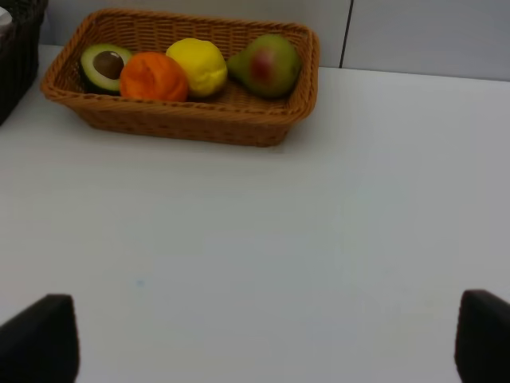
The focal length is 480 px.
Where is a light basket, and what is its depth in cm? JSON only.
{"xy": [184, 120], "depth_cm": 49.4}
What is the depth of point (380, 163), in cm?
51.7
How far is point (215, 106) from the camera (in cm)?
47.7
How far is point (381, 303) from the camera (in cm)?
39.6
